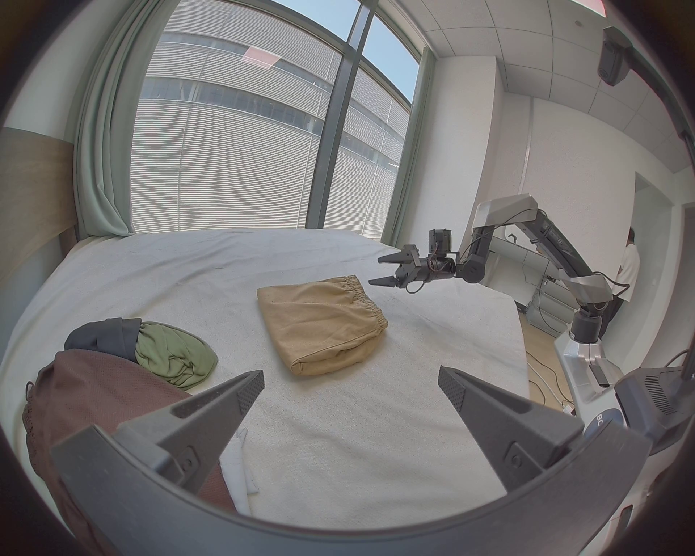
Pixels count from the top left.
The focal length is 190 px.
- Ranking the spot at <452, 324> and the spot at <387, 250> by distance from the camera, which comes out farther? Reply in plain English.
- Probably the spot at <387, 250>.
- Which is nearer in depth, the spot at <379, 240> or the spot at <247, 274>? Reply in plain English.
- The nearer one is the spot at <247, 274>.
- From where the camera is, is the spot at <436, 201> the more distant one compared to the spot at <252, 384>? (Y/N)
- Y
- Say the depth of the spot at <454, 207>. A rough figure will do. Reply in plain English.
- 6 feet from the camera.
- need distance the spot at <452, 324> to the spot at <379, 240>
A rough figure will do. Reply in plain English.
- About 6 feet.
